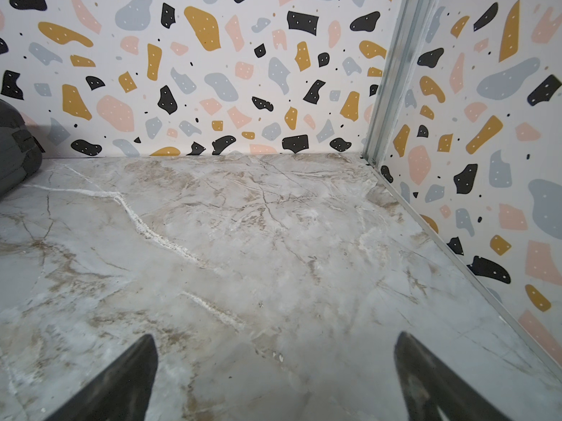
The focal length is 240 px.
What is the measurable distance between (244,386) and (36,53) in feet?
1.711

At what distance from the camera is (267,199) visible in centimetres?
35.3

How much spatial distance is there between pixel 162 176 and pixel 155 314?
232 millimetres

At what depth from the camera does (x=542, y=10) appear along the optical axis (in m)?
0.263

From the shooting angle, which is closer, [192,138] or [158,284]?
[158,284]

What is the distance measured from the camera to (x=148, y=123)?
1.445ft

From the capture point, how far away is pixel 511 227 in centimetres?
29.6

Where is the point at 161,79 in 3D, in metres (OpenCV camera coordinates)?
(-0.204, -0.209, 0.406)

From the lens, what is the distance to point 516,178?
28.9cm

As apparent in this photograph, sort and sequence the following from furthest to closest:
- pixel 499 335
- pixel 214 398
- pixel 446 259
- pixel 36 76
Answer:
pixel 36 76 > pixel 446 259 > pixel 499 335 > pixel 214 398

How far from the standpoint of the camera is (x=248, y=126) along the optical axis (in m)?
0.473

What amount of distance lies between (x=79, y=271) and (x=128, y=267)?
0.044 m

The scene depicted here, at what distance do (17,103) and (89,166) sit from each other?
15.7 cm

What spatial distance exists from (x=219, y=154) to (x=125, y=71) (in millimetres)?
196

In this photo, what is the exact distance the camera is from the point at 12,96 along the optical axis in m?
0.384

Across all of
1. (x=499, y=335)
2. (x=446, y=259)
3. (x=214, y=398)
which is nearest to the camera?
(x=214, y=398)

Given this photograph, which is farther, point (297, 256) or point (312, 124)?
point (312, 124)

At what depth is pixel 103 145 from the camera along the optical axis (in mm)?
448

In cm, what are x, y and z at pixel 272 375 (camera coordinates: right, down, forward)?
(-0.7, 11.5, 18.2)

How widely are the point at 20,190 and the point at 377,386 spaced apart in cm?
48.2

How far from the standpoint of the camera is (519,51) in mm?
284

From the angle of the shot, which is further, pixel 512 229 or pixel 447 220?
pixel 447 220

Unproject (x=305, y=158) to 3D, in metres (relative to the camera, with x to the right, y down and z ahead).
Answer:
(0.047, -0.092, 0.461)
